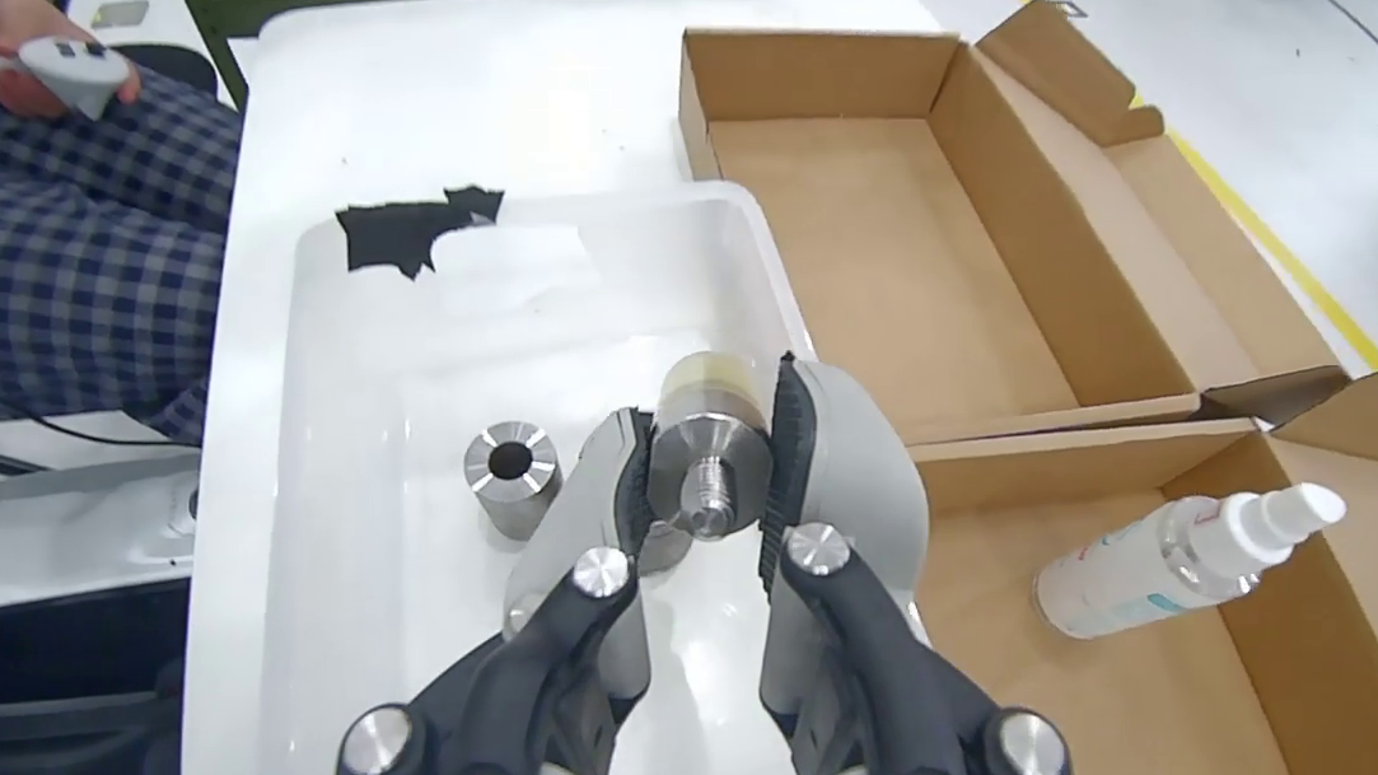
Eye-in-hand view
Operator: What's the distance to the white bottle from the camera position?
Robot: 20.9cm
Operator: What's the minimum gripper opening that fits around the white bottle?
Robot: 4.0cm
